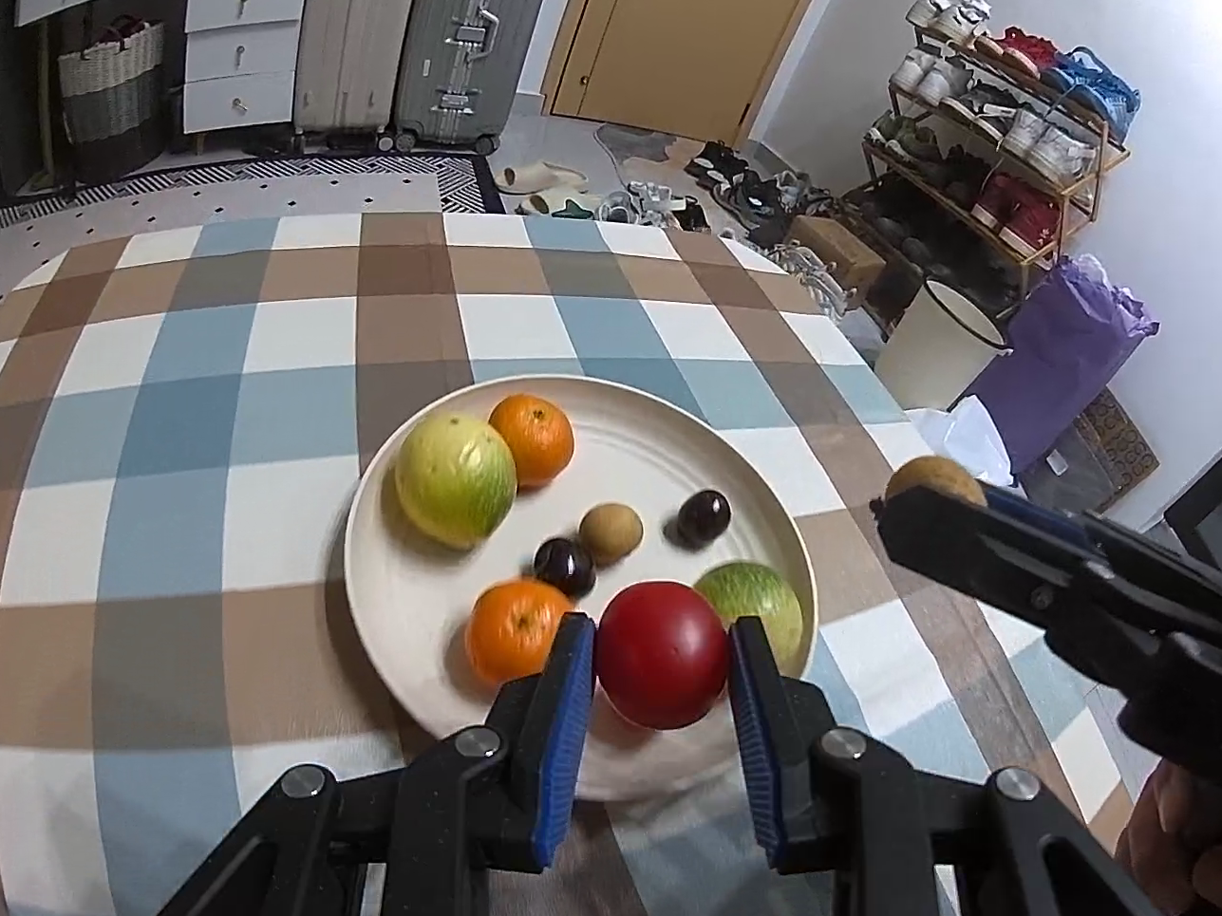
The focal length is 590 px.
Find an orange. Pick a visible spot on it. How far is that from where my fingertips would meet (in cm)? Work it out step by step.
Where the fingertips would meet: at (660, 633), depth: about 13.1 cm
Orange: at (534, 439), depth: about 29.4 cm
Ahead = object depth - fingertip depth = 29.4 - 13.1 = 16.3 cm
Right of the fingertips: about -6.5 cm
Down from the fingertips: about -5.6 cm
Distance = sqrt(ahead^2 + right^2 + down^2) = sqrt(16.3^2 + (-6.5)^2 + (-5.6)^2) = 18.4 cm
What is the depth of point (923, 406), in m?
1.54
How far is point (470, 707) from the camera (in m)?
0.23
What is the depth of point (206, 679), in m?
0.19
